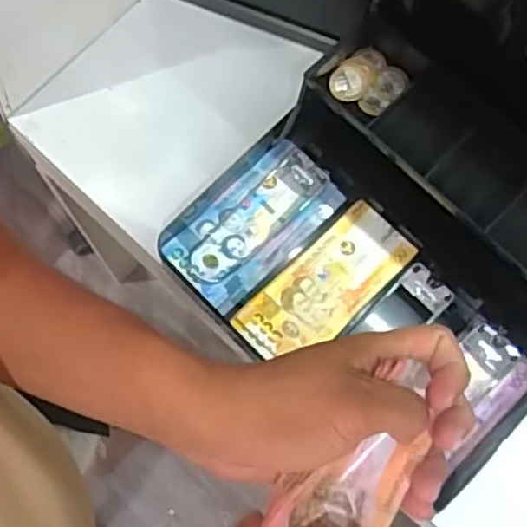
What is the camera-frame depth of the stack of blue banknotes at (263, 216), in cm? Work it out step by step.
Edges: (186, 283), (317, 165)
Real span across the line of sight ≈ 15.5 cm
Apparent span = √((317 − 186)² + (283 − 165)²) = 176 px
Focal length ≈ 680 px
Distance = focal length × real span ÷ apparent span = 680 × 15.5 ÷ 176 = 59.9 cm
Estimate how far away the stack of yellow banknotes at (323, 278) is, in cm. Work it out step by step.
Edges: (257, 352), (392, 227)
Real span across the line of sight ≈ 15.5 cm
Apparent span = √((392 − 257)² + (352 − 227)²) = 184 px
Distance = focal length × real span ÷ apparent span = 680 × 15.5 ÷ 184 = 57.3 cm
